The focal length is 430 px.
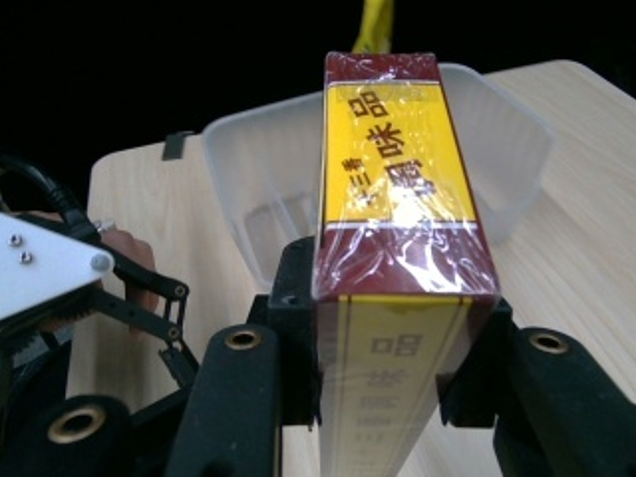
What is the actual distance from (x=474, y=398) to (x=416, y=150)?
4.5 centimetres

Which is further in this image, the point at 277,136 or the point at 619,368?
the point at 277,136

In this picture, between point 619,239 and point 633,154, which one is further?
point 633,154

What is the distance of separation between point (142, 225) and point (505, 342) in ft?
1.258

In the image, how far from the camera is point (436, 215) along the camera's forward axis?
0.063 metres

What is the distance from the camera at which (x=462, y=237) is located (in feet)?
0.199

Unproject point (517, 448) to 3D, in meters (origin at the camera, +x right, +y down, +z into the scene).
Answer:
(0.032, 0.034, 0.068)

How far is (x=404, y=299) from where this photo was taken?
0.056 m

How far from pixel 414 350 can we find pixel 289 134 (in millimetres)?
324

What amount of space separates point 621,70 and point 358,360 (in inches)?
60.39

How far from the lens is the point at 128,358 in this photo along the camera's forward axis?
0.310 meters

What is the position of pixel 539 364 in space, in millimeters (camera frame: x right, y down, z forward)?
(33, 19, 64)

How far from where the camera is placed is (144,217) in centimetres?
40.8

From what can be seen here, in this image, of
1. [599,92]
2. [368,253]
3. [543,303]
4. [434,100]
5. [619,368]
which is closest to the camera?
[368,253]

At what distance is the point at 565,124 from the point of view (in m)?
0.460

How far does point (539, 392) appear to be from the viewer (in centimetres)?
5.9

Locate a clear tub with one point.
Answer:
(253,169)

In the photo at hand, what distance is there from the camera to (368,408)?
81 mm
